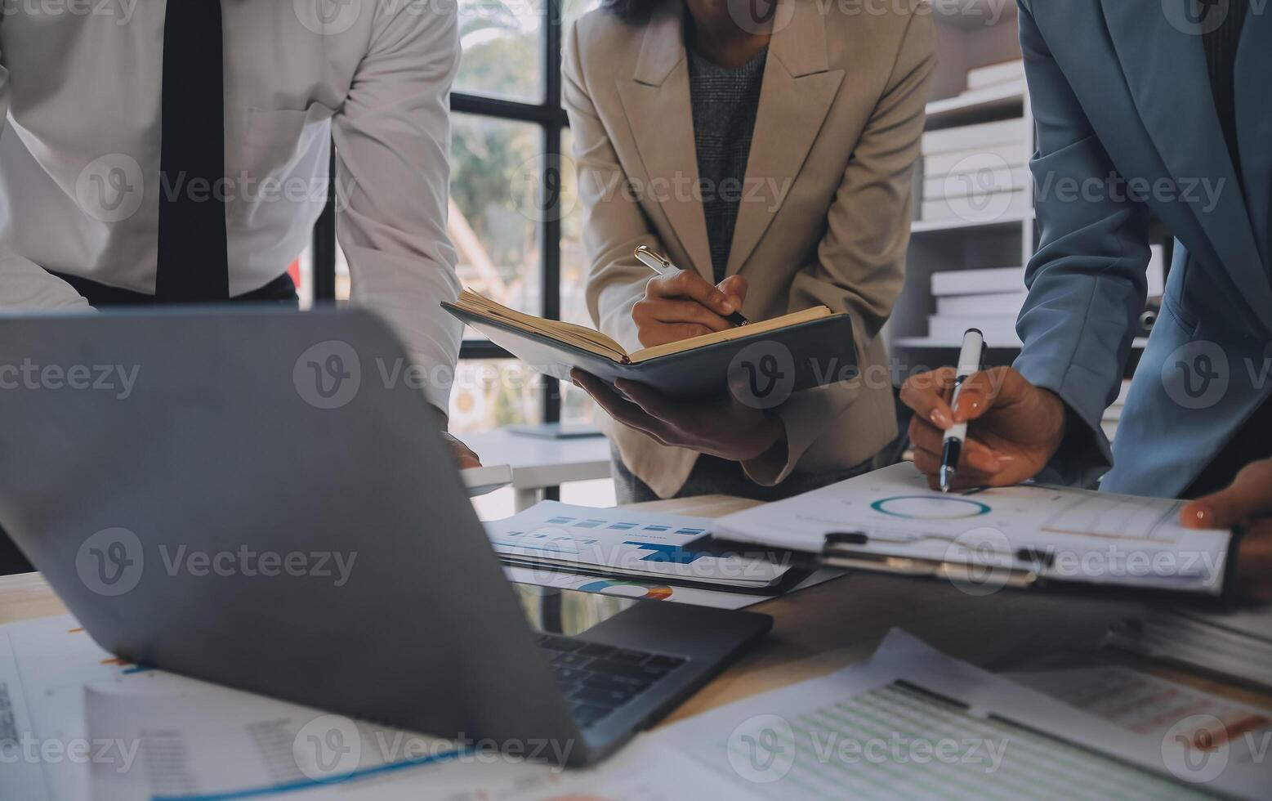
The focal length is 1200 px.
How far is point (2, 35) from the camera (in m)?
1.002
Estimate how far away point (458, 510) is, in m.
0.451
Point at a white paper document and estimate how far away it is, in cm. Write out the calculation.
Position in the image: (993, 533)
Endpoints: (717, 521), (1225, 548)
Size in pixels = √((1225 - 717)² + (548 - 521)²) = 509 px
True size ≈ 23.6 cm
Depth = focal length × true size / size in pixels = 1200 × 23.6 / 509 = 55.6 cm
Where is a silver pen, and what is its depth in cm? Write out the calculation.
Position in the image: (669, 266)
Endpoints: (636, 248), (747, 325)
Size in pixels = √((747 - 636)² + (325 - 248)²) = 135 px
True size ≈ 11.0 cm
Depth = focal length × true size / size in pixels = 1200 × 11.0 / 135 = 97.8 cm
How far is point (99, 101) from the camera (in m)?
1.032
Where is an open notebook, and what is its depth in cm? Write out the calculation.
Position in the image: (682, 360)
Endpoints: (445, 306), (854, 355)
Size in pixels = √((854 - 445)² + (355 - 306)²) = 412 px
True size ≈ 27.2 cm
Depth = focal length × true size / size in pixels = 1200 × 27.2 / 412 = 79.2 cm
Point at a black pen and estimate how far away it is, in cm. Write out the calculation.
Position in the image: (961, 428)
Endpoints: (943, 492), (975, 328)
Size in pixels = √((975 - 943)² + (492 - 328)²) = 167 px
True size ≈ 10.1 cm
Depth = focal length × true size / size in pixels = 1200 × 10.1 / 167 = 72.6 cm
